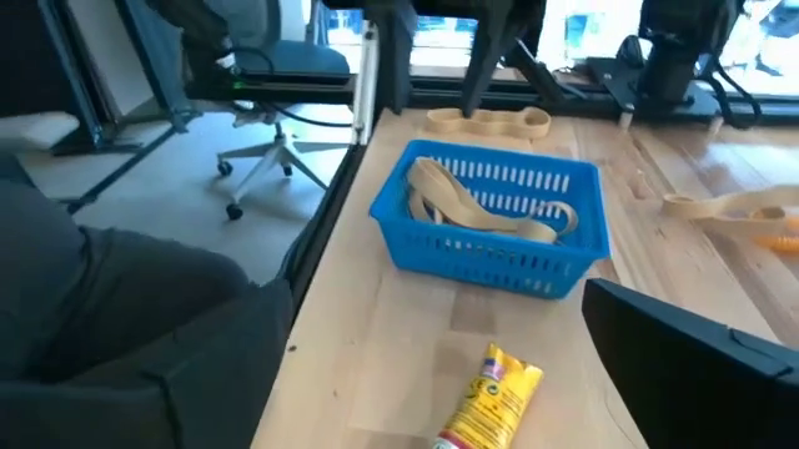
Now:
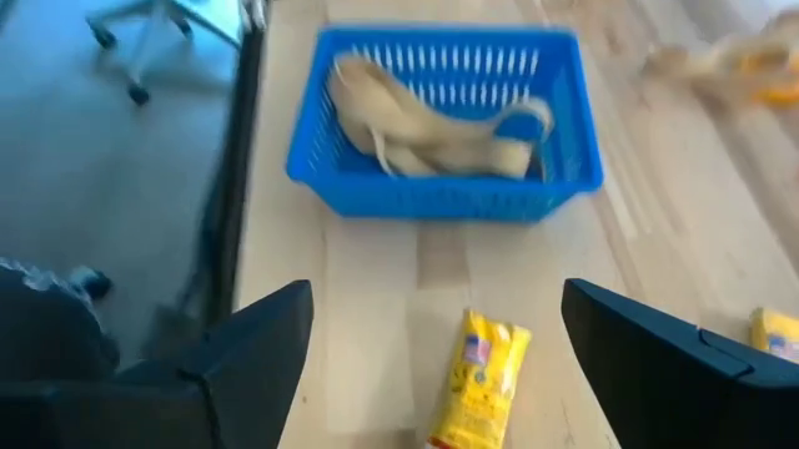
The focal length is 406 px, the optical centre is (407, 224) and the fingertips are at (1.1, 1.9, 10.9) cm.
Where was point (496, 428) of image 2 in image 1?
[501, 436]
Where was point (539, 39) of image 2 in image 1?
[569, 165]
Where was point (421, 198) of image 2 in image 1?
[466, 253]
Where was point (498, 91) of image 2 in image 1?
[537, 203]
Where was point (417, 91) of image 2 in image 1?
[473, 193]
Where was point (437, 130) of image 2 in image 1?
[484, 218]
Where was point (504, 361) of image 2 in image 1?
[516, 383]
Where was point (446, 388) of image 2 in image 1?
[460, 399]
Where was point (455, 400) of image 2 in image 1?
[467, 403]
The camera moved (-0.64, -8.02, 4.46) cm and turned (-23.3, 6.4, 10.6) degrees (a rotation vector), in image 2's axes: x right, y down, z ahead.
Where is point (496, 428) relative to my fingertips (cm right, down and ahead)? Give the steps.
In image 1: (501, 436)
Lens distortion: small
Corrected for the turn = (501, 436) rotated by (23.3, -6.4, -10.6) degrees = (465, 239)
Parallax in y = 239 − 428 = -189 px
Pixels from centre = 239 − 224 = 15 px
Depth = (focal length × move down − pixels from centre × move ahead) ÷ parallax = (406 × (-8.02) − 15 × 4.46) ÷ (-189) = (-3256.12 − 66.9) ÷ (-189) = -3323.02 ÷ (-189) = 17.6 cm
Right of the camera = (x − centre x) × depth ÷ focal length = (496 − 407) × 17.6 ÷ 406 = 3.9 cm
Down from the camera = (y − centre y) × depth ÷ focal length = (428 − 224) × 17.6 ÷ 406 = 8.8 cm
From the fingertips = (right, down, depth) − fingertips = (3.9, 8.8, 17.6) − (1.1, 1.9, 10.9) = (2.8, 6.9, 6.7) cm
Is that point where the fingertips would close? no
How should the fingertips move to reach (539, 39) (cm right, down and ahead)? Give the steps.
In image 1: (569, 165)
Lens distortion: small
Corrected for the turn = (569, 165) rotated by (23.3, -6.4, -10.6) degrees = (509, -49)
Parallax in y = -49 − 39 = -88 px
Pixels from centre = -49 − 224 = -273 px
Depth = (focal length × move down − pixels from centre × move ahead) ÷ parallax = (406 × (-8.02) − (-273) × 4.46) ÷ (-88) = (-3256.12 − (-1217.58)) ÷ (-88) = -2038.54 ÷ (-88) = 23.2 cm
Right of the camera = (x − centre x) × depth ÷ focal length = (539 − 407) × 23.2 ÷ 406 = 7.5 cm
Down from the camera = (y − centre y) × depth ÷ focal length = (39 − 224) × 23.2 ÷ 406 = -10.6 cm
From the fingertips = (right, down, depth) − fingertips = (7.5, -10.6, 23.2) − (1.1, 1.9, 10.9) = (6.4, -12.5, 12.3) cm
Is that point where the fingertips would close? no
